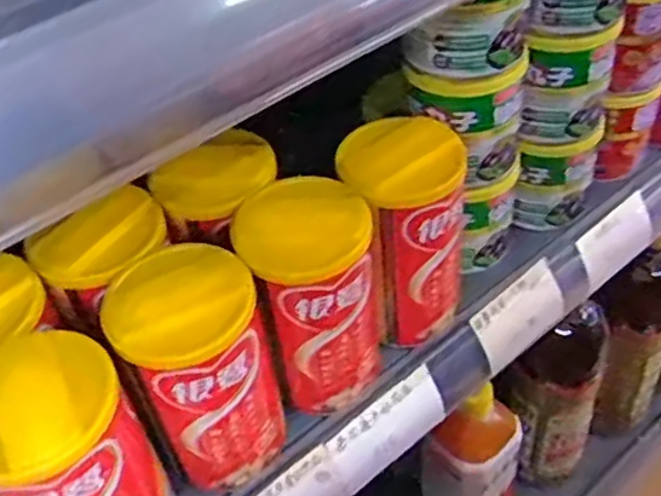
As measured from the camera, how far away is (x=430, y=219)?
1.222 ft

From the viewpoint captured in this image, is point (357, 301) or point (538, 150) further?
point (538, 150)

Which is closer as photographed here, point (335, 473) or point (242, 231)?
point (242, 231)

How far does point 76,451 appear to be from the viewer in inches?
10.85

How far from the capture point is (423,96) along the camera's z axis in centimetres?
39.7

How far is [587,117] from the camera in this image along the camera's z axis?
45.2cm

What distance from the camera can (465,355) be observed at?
18.07 inches

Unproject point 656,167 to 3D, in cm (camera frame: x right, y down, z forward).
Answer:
(23.9, -5.9, 54.1)

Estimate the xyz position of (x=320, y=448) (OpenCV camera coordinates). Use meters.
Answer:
(-0.006, 0.110, 0.406)

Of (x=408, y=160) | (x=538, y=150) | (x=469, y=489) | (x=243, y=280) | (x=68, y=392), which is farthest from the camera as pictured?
(x=469, y=489)

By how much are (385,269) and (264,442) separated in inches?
4.27

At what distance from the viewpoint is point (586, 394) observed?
2.343 ft

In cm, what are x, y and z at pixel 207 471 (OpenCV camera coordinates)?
(-6.2, 11.2, 37.2)

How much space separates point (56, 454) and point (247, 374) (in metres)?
0.090

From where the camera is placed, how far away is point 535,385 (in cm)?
70.9

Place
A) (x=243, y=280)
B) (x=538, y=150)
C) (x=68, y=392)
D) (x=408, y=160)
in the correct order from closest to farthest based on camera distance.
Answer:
(x=68, y=392) < (x=243, y=280) < (x=408, y=160) < (x=538, y=150)

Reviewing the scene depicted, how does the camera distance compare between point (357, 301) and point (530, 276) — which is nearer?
point (357, 301)

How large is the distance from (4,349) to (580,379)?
0.550 m

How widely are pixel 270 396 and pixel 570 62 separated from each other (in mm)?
247

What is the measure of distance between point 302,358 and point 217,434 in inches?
2.20

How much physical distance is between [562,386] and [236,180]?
1.519 ft

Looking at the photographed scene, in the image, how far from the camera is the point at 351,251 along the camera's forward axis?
0.335 m

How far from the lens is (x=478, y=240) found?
1.510 feet
